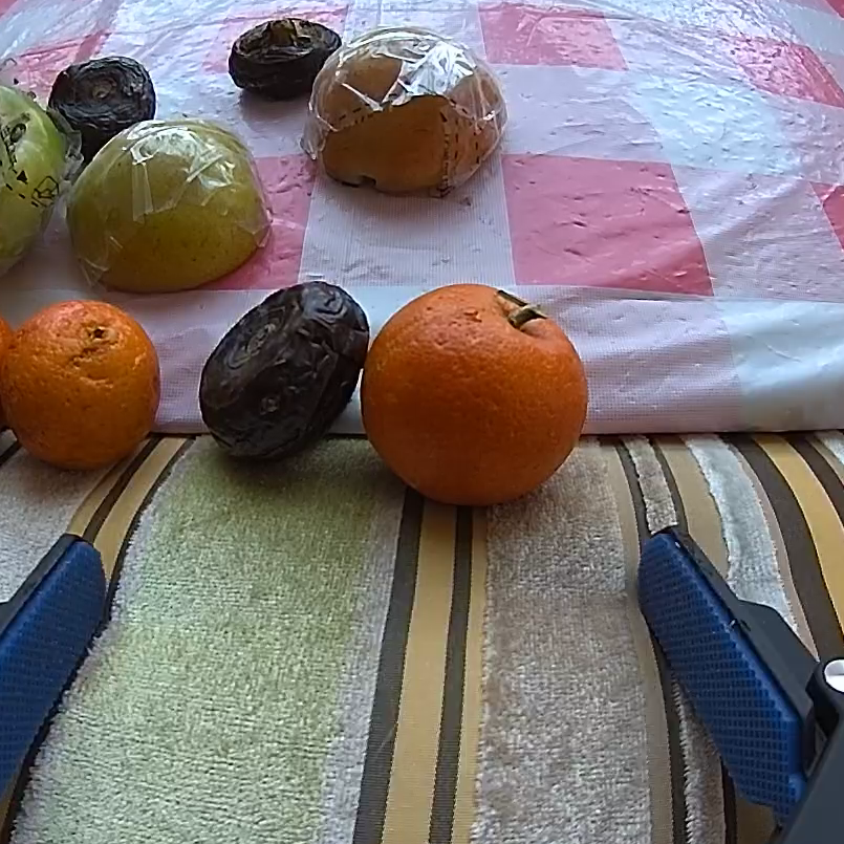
hey, in this photo is the dark wrinkled fruit near (278, 379) on the left or right side of the red checked cloth near (797, 38)?
left

If the gripper fingers can only open to 2cm, is the dark wrinkled fruit near (278, 379) narrow enough to fit between them?
no

Looking from the red checked cloth near (797, 38) in the image, is the dark wrinkled fruit near (278, 379) up or down?
down

